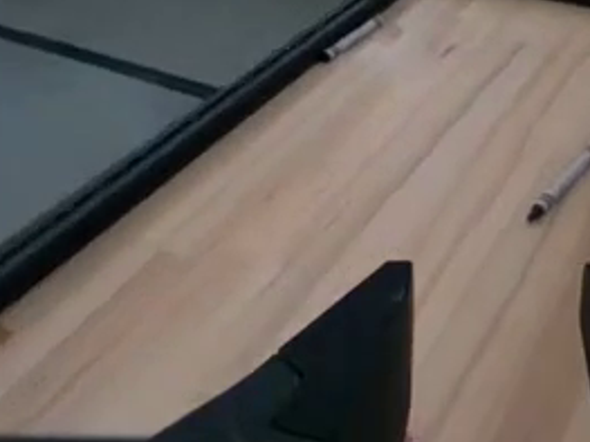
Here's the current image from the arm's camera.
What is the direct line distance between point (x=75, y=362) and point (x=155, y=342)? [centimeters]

3.6

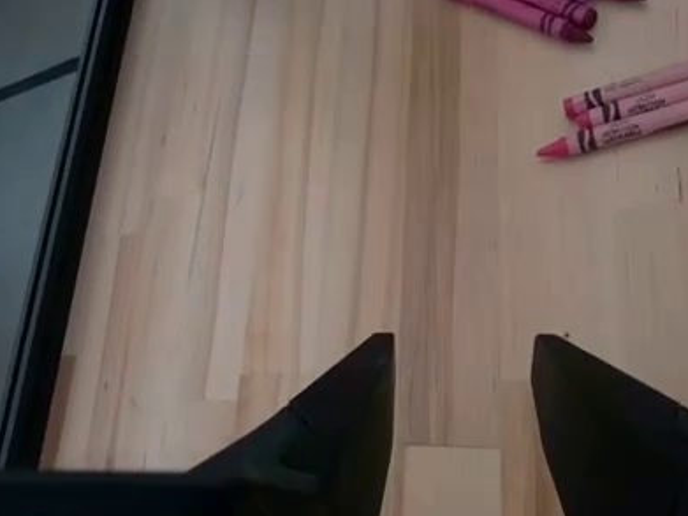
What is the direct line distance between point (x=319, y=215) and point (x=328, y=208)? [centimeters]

0.6

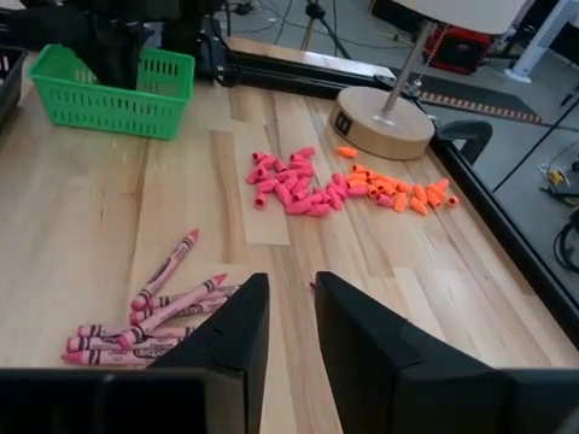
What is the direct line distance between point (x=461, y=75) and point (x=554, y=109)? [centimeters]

89.1

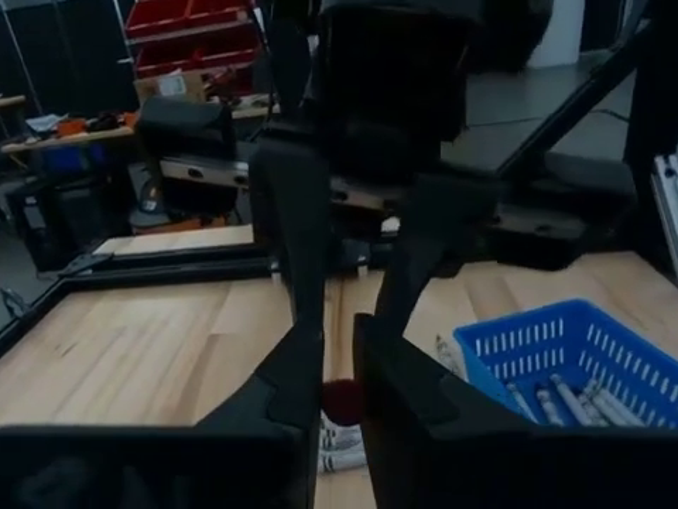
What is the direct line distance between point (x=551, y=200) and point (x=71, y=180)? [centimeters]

305.7

